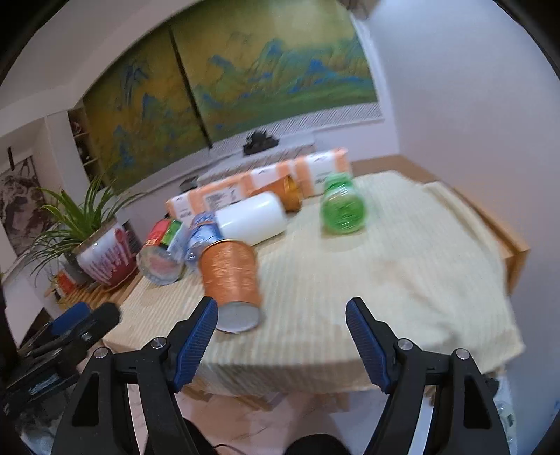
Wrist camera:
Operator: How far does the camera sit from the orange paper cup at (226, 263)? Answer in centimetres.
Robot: 21.6 centimetres
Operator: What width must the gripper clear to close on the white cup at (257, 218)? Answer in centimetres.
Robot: 9.8 centimetres
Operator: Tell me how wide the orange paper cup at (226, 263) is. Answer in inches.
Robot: 2.1 inches
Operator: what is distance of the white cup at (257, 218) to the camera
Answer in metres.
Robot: 0.317 metres
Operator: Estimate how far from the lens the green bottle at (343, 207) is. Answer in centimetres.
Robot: 28.3 centimetres
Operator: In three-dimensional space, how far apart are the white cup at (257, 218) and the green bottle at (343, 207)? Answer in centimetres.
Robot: 12.4 centimetres
